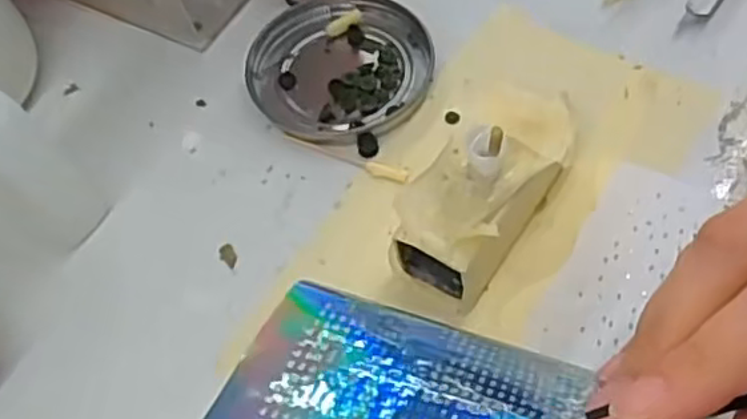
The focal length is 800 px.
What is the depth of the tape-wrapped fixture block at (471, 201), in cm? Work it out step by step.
Opposite edges: (552, 96), (423, 304)
Real size ≈ 9.0 cm
Apparent size = √((552 − 423)² + (304 − 96)²) = 245 px
Distance from the camera = focal length × real size ÷ apparent size = 800 × 9.0 ÷ 245 = 29.4 cm
